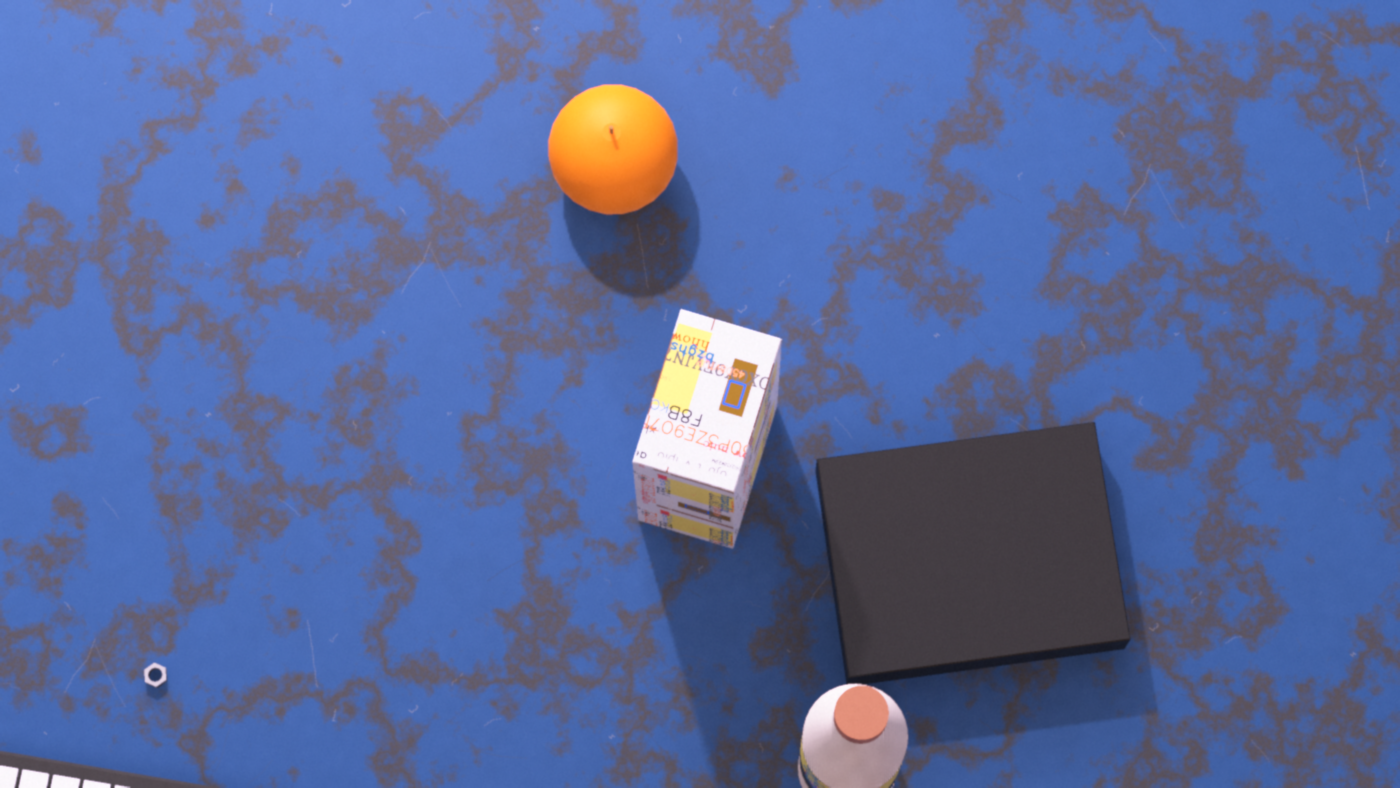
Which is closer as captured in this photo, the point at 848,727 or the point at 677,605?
the point at 848,727

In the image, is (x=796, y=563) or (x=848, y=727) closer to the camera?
(x=848, y=727)

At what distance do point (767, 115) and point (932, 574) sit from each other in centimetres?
31.9

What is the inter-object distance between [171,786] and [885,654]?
0.438m

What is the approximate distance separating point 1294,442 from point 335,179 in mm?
622

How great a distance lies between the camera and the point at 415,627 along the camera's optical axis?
7.642ft

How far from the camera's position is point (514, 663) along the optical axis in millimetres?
2324

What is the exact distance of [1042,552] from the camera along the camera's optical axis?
2.301 metres

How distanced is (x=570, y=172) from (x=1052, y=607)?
396 mm

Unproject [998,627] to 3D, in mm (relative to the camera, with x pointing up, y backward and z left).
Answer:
(-141, -2291, -180)

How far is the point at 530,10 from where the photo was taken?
2420 mm

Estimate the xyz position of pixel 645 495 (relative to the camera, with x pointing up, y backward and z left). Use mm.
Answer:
(-60, -2260, 32)

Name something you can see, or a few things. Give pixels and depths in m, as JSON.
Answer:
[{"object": "nut", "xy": [150, 670], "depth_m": 2.319}]

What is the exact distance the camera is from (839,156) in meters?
2.397

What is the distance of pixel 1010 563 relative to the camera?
2299 millimetres

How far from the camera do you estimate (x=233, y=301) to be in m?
2.377

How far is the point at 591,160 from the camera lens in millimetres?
2324
